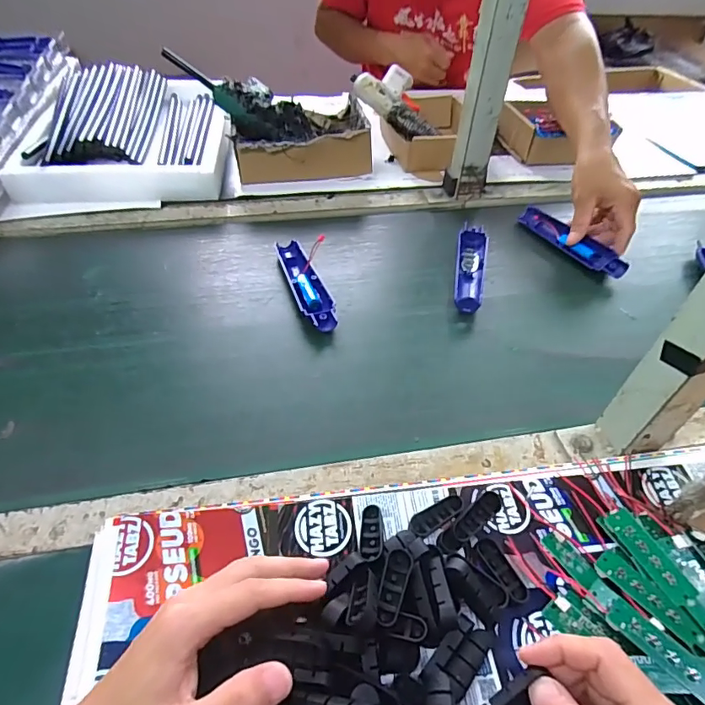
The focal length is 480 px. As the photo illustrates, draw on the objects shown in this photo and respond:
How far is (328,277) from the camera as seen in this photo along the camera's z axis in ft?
1.98

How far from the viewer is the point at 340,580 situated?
31.8 cm

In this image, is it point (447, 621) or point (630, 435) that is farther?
point (630, 435)

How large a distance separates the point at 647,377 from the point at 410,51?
83.1 centimetres

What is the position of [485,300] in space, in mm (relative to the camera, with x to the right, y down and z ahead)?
(164, -64, 589)

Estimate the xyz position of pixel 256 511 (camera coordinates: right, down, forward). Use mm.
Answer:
(-75, 124, 372)

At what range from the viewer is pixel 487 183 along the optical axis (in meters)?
0.77

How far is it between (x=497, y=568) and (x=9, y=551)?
36.3 centimetres

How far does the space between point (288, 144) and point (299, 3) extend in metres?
0.70

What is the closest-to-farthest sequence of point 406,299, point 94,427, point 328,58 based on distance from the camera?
point 94,427
point 406,299
point 328,58

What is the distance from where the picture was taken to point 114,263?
1.981ft

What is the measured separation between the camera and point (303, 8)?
115.5cm

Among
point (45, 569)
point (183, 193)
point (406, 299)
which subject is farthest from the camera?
point (183, 193)

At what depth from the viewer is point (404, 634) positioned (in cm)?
30.1

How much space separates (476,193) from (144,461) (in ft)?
1.94

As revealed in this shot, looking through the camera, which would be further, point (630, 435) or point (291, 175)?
point (291, 175)

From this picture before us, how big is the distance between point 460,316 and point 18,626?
488mm

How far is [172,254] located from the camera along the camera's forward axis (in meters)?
0.63

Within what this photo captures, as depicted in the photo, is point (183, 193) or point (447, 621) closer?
point (447, 621)

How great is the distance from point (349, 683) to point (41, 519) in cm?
26.7

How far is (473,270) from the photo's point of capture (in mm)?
624

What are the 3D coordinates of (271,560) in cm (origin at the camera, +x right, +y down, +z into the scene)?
(-5.2, 13.4, 30.7)

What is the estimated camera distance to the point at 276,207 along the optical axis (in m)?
0.70
